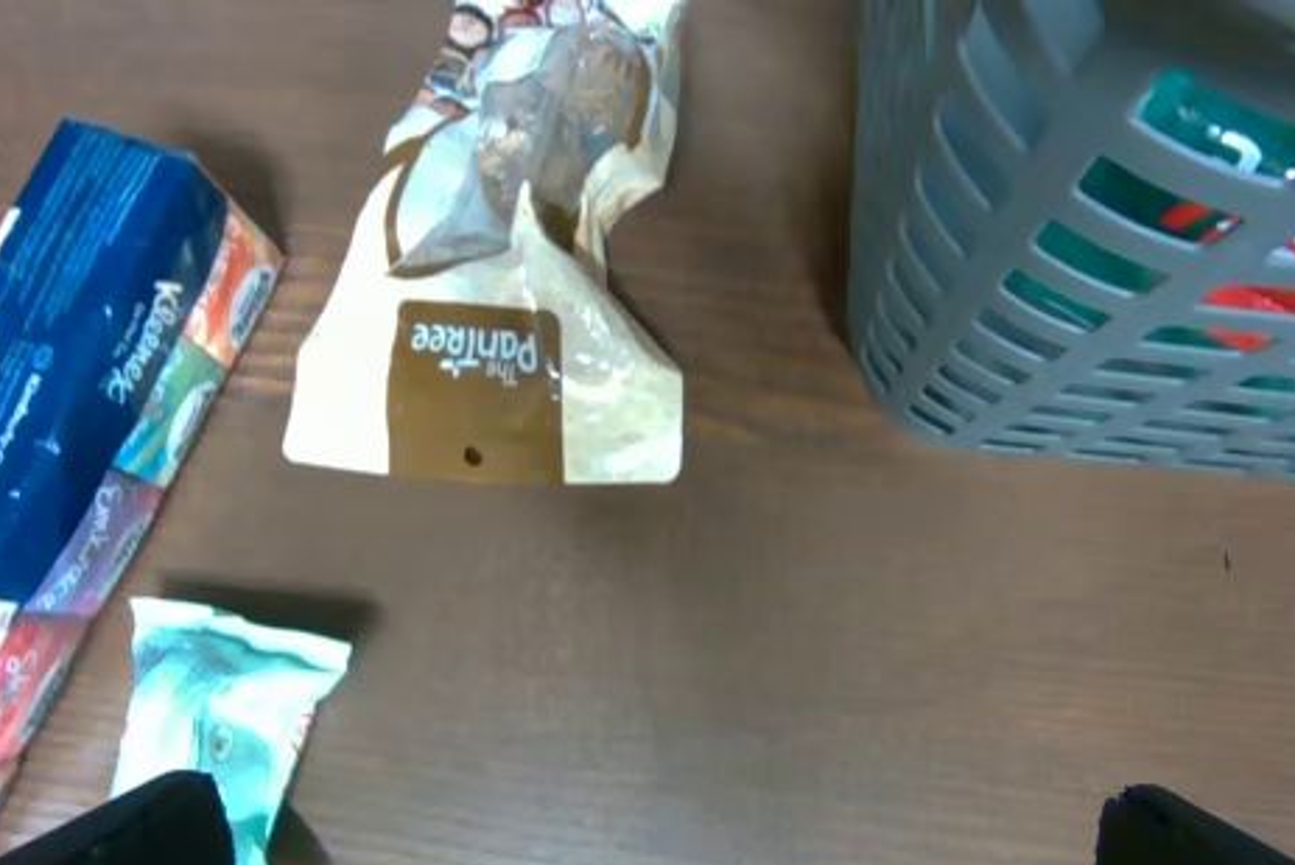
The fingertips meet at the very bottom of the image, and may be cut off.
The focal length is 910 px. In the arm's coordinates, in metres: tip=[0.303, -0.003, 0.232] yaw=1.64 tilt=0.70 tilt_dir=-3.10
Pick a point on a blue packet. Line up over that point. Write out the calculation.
Blue packet: at (4, 480)
Where the gripper would land: (641, 757)
Offset right in the picture ≈ -0.201 m
Offset up in the picture ≈ 0.083 m
Picture right, in the arm's axes = (cos(yaw), sin(yaw)) = (cos(1.64), sin(1.64)) = (-0.069, 0.998)
Picture up, in the arm's axes = (-sin(yaw), cos(yaw)) = (-0.998, -0.069)
Move = offset right · picture right + offset up · picture up = -0.201 · (-0.069, 0.998) + 0.083 · (-0.998, -0.069) = (-0.069, -0.206) m
Target = tip + move = (0.303, -0.003) + (-0.069, -0.206) = (0.234, -0.209) m
Distance to move = √((-0.069)² + (-0.206)²) = 0.217 m
Lined up before moving (within 0.02 m)? 0.217 ≥ 0.02, so no
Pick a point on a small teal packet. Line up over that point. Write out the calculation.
Small teal packet: at (222, 712)
Where the gripper would land: (641, 757)
Offset right in the picture ≈ -0.135 m
Offset up in the picture ≈ 0.013 m
Picture right, in the arm's axes = (cos(yaw), sin(yaw)) = (cos(1.64), sin(1.64)) = (-0.069, 0.998)
Picture up, in the arm's axes = (-sin(yaw), cos(yaw)) = (-0.998, -0.069)
Move = offset right · picture right + offset up · picture up = -0.135 · (-0.069, 0.998) + 0.013 · (-0.998, -0.069) = (-0.004, -0.136) m
Target = tip + move = (0.303, -0.003) + (-0.004, -0.136) = (0.299, -0.139) m
Distance to move = √((-0.004)² + (-0.136)²) = 0.136 m
Lined up before moving (within 0.02 m)? 0.136 ≥ 0.02, so no
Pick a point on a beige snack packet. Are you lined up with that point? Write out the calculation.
Beige snack packet: at (496, 334)
Where the gripper would land: (641, 757)
Offset right in the picture ≈ -0.055 m
Offset up in the picture ≈ 0.147 m
Picture right, in the arm's axes = (cos(yaw), sin(yaw)) = (cos(1.64), sin(1.64)) = (-0.069, 0.998)
Picture up, in the arm's axes = (-sin(yaw), cos(yaw)) = (-0.998, -0.069)
Move = offset right · picture right + offset up · picture up = -0.055 · (-0.069, 0.998) + 0.147 · (-0.998, -0.069) = (-0.143, -0.065) m
Target = tip + move = (0.303, -0.003) + (-0.143, -0.065) = (0.160, -0.068) m
Distance to move = √((-0.143)² + (-0.065)²) = 0.157 m
Lined up (within 0.02 m)? 0.157 ≥ 0.02, so no
